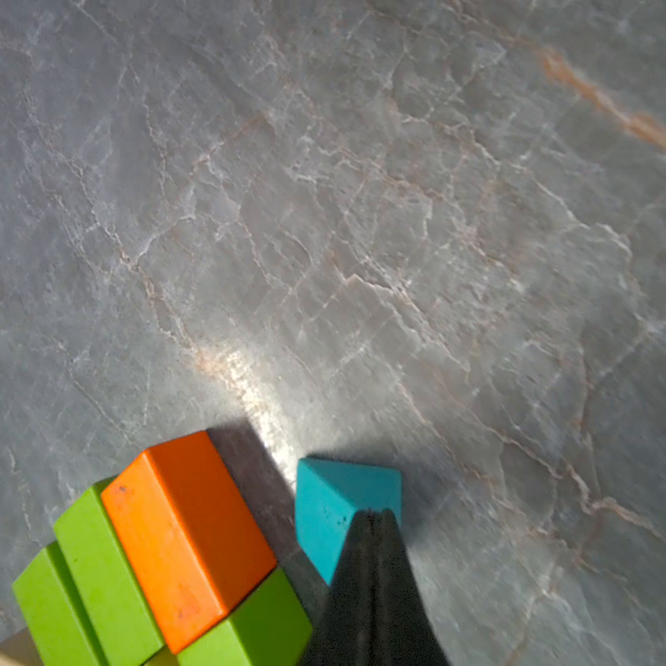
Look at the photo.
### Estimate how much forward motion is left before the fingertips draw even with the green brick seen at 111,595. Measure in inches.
0.7 inches.

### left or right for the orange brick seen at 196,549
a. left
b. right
a.

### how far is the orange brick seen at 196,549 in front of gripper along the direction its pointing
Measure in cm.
1.8 centimeters.

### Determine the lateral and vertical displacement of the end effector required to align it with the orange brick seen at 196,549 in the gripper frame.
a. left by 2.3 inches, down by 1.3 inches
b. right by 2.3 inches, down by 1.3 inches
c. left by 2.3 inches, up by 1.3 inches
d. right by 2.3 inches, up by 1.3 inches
a.

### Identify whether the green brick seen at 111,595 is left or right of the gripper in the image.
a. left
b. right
a.

